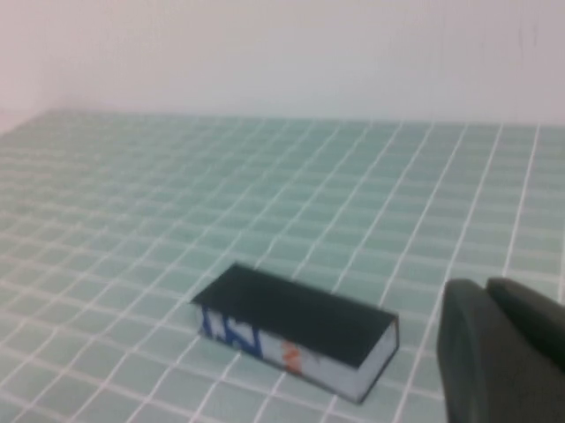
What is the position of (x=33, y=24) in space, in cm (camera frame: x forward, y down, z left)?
(105.5, -38.2, 47.5)

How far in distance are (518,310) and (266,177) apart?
65.7 cm

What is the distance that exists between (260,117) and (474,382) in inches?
35.61

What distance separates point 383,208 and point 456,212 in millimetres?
82

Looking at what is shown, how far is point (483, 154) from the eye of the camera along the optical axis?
0.717 meters

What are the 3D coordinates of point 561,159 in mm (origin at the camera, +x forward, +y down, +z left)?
(674, -73, -360)

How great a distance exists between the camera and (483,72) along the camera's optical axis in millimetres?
757

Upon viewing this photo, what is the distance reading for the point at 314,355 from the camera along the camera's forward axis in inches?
15.96

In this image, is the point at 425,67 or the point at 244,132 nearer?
the point at 425,67

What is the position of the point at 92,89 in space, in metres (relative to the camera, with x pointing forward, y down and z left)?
(1.089, -0.262, 0.372)

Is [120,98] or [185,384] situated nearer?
[185,384]

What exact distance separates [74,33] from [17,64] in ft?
0.650

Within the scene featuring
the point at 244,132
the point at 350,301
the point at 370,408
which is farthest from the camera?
the point at 244,132

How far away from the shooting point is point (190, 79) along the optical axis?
0.976m

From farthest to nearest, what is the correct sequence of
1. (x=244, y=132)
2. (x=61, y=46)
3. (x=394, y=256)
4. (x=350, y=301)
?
1. (x=61, y=46)
2. (x=244, y=132)
3. (x=394, y=256)
4. (x=350, y=301)

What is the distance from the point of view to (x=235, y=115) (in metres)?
0.981

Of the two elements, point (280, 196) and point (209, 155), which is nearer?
point (280, 196)

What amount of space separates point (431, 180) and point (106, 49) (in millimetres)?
678

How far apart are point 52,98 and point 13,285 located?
666 millimetres

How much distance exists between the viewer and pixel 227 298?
0.470 metres

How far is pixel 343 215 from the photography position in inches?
24.99

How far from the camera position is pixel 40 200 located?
787mm

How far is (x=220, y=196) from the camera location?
71.9 cm
